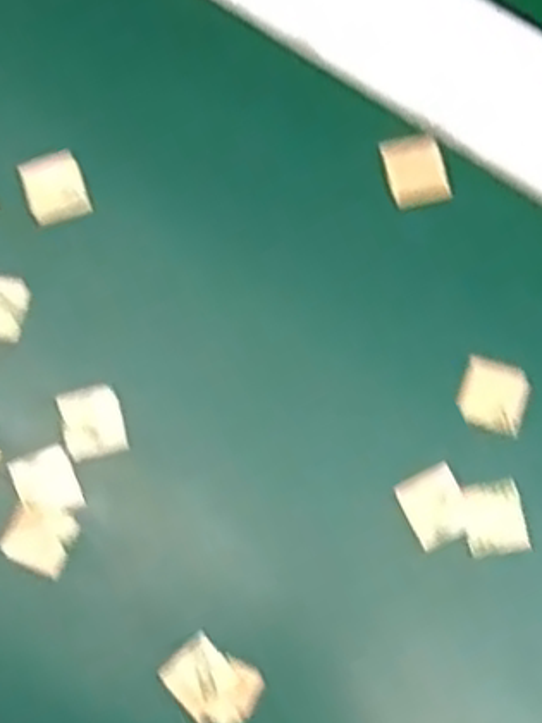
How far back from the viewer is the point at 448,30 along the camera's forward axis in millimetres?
309

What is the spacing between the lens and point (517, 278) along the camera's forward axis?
1.069 feet

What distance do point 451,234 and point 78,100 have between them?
114 millimetres

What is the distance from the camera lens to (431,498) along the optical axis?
0.276 m

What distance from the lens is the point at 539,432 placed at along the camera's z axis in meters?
0.346

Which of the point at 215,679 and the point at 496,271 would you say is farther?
the point at 496,271

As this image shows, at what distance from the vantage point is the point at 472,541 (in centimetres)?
27.5

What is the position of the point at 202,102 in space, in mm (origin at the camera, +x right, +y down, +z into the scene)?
(-19, -73, 309)

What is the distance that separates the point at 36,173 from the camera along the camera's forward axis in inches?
11.81

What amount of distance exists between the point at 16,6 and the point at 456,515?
191 millimetres

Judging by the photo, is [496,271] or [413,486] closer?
[413,486]

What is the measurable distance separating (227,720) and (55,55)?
0.191m

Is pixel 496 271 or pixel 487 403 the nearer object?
pixel 487 403

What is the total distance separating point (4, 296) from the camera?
0.295 m

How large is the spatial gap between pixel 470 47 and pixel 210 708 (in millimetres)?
193

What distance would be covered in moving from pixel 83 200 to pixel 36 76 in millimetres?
41

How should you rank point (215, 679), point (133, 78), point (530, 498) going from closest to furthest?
point (215, 679) → point (133, 78) → point (530, 498)

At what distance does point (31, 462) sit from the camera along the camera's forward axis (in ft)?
0.936

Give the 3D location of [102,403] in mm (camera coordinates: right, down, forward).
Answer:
(-45, 11, 286)

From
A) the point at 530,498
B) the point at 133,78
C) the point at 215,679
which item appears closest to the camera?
the point at 215,679

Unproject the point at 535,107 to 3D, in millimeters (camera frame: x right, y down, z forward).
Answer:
(73, -70, 302)

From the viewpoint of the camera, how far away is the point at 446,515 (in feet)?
0.903
